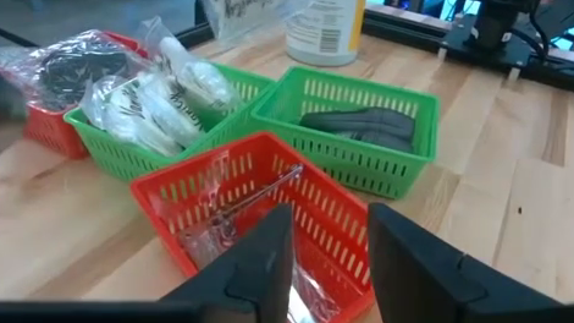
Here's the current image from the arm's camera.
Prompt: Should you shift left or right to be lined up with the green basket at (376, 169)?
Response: Right.

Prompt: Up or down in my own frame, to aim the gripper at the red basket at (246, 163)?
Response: Down.

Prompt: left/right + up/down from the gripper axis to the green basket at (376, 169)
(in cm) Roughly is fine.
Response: Right 5 centimeters / down 7 centimeters.

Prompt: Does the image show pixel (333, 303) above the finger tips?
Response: No.

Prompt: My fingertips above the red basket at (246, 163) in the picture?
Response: No.

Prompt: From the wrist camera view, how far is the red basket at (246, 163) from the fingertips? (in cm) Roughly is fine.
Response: 21 centimeters.

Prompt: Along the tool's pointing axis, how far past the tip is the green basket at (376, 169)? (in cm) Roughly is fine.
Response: 20 centimeters.

